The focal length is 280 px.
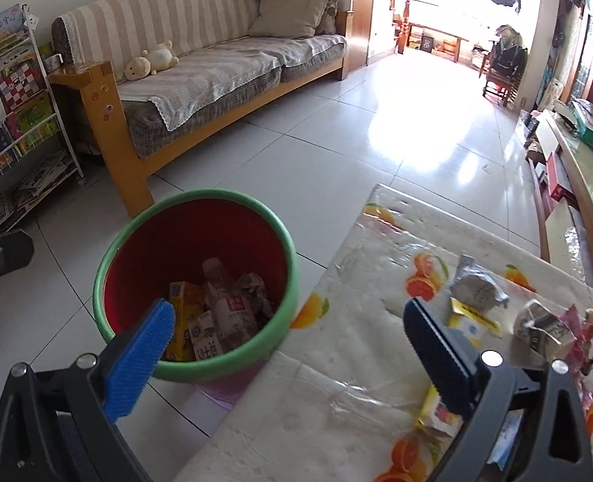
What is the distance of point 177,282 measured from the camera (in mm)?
414

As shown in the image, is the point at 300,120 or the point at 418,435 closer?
the point at 418,435

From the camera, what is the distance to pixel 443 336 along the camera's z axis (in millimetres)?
83

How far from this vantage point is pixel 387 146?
1304 mm

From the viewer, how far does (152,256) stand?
36.4 centimetres

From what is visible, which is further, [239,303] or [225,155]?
[225,155]

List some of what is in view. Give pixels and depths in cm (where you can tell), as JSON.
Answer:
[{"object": "low table", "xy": [337, 382], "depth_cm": 24.1}, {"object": "clear plastic bottle", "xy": [230, 307]}, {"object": "yellow box", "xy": [473, 325], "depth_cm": 22.5}, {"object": "striped sofa", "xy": [209, 70], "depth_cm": 94.6}]

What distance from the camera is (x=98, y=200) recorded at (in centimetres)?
98.9

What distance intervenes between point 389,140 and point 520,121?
4.500 feet

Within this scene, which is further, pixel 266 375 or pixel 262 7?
pixel 262 7

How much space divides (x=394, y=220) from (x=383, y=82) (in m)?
2.141

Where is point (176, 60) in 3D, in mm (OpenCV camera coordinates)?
(-566, -844, 1040)

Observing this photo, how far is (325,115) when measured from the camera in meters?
1.488

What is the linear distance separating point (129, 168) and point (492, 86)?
3.304m

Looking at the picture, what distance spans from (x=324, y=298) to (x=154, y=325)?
22.6cm

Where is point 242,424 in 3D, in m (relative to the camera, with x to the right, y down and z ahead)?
(-0.047, 0.167, 0.212)

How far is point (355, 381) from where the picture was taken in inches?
9.53

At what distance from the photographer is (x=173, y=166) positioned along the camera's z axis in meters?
1.139
